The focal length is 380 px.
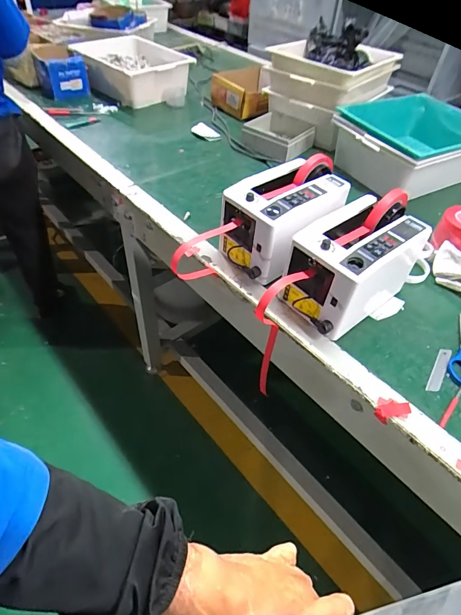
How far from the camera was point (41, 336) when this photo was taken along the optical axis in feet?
4.79

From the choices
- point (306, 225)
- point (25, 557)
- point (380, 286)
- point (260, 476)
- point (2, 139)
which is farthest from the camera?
point (260, 476)

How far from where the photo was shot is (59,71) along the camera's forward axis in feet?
3.69

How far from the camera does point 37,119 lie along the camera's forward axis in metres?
1.10

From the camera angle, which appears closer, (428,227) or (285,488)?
(428,227)

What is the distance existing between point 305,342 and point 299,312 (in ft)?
0.18

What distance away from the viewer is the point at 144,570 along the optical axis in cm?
25.5

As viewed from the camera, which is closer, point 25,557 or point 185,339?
point 25,557

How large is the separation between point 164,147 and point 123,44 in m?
0.61

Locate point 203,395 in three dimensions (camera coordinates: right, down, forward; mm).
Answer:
(-96, 307, 1323)

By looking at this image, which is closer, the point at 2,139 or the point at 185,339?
the point at 2,139

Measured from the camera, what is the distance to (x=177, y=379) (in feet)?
4.47

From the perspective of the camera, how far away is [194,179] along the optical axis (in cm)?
93.8

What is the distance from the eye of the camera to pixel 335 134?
1.07 metres

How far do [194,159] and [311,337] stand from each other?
639 mm

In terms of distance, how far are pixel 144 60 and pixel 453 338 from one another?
1.42 m

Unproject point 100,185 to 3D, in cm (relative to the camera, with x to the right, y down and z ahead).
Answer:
(-32.3, -30.3, 94.0)

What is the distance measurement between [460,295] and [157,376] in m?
1.00

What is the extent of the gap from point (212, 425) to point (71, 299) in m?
0.77

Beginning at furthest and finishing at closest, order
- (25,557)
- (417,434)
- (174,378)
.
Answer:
(174,378)
(417,434)
(25,557)

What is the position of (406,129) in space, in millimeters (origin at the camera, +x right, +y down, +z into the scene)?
(531, -539, 1142)

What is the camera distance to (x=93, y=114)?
1.16m

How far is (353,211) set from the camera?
65.0 cm
